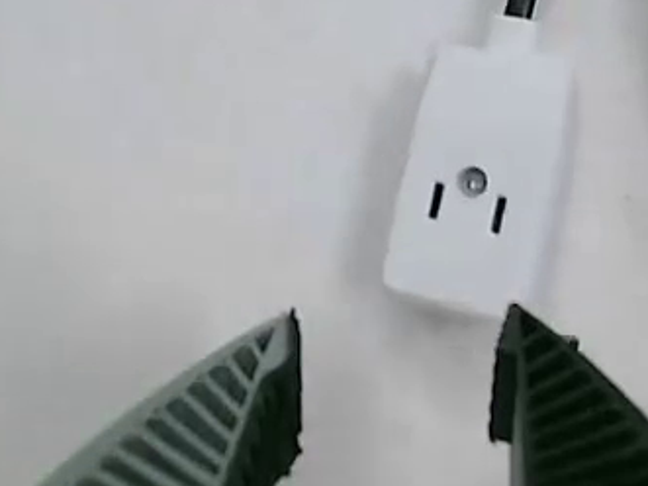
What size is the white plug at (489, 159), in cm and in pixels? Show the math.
Physical span ≈ 6.2 cm
Endpoints: (453, 307), (524, 20)
Apparent span = √((524 − 453)² + (307 − 20)²) = 296 px
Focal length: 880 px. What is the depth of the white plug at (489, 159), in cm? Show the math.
Distance from the camera = focal length × physical span / apparent span = 880 × 6.2 / 296 = 18.4 cm
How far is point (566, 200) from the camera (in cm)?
18.9
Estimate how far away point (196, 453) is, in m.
0.099
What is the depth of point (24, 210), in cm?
24.5
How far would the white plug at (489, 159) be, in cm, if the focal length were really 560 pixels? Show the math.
Distance from the camera = focal length × physical span / apparent span = 560 × 6.2 / 296 = 11.7 cm
